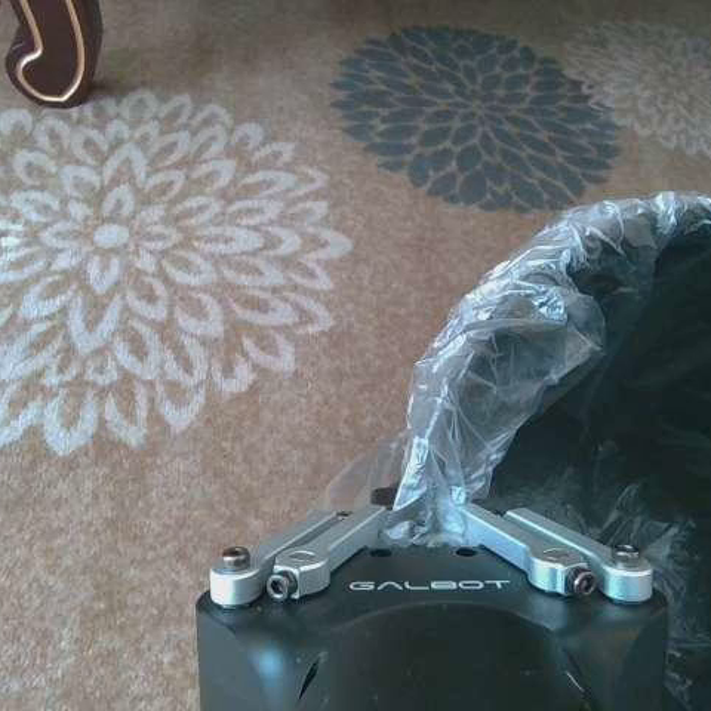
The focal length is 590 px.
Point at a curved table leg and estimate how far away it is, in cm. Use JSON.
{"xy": [54, 52], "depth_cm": 58.9}
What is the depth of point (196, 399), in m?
0.482
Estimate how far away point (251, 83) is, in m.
0.706
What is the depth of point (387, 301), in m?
0.566
